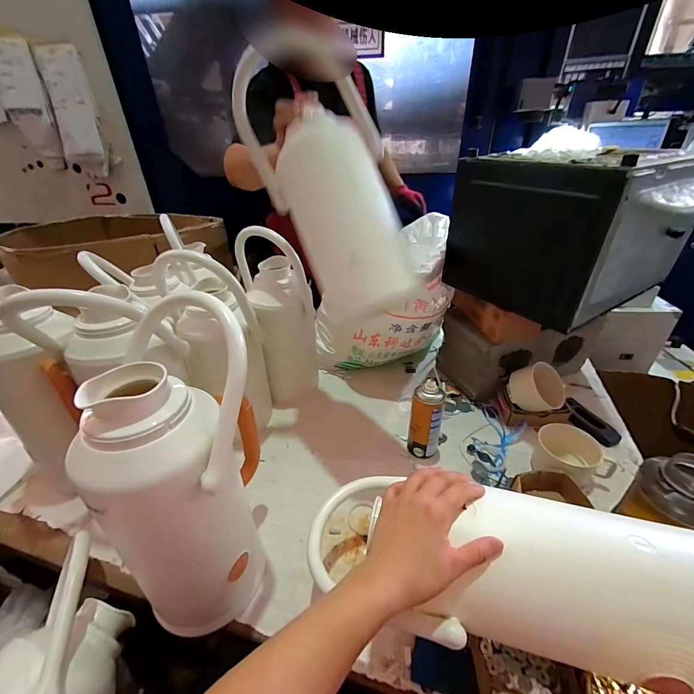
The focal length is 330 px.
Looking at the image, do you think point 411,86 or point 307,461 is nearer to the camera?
point 307,461

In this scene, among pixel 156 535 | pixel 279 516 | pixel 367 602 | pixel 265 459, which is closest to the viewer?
pixel 367 602

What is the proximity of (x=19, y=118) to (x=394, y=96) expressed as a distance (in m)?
1.778

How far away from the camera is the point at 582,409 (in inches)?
32.78

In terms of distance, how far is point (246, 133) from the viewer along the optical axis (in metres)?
0.532

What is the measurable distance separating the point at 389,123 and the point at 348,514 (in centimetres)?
180.4

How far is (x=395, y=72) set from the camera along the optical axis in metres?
1.544

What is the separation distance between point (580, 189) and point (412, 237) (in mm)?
480

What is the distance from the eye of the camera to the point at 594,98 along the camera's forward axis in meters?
1.305

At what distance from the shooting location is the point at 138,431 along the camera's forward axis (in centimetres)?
32.9

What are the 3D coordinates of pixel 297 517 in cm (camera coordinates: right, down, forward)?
(-9.3, 32.1, 63.0)

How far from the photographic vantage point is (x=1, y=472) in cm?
71.8

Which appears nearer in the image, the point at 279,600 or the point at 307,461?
the point at 279,600

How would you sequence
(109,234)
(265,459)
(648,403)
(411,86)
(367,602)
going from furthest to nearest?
1. (411,86)
2. (109,234)
3. (648,403)
4. (265,459)
5. (367,602)

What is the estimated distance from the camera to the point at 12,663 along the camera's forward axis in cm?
39.8

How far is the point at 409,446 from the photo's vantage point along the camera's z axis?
74.4cm

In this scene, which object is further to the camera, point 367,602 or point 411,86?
point 411,86

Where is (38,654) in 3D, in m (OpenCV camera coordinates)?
(-0.376, 0.374, 0.408)

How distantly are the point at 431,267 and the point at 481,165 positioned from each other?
219mm

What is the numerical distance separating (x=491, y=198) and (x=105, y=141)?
6.366 feet

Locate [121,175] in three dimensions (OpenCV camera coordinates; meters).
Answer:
(-1.211, -0.919, 1.796)

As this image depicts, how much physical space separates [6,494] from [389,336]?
0.886 m

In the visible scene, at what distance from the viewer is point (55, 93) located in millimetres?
1591
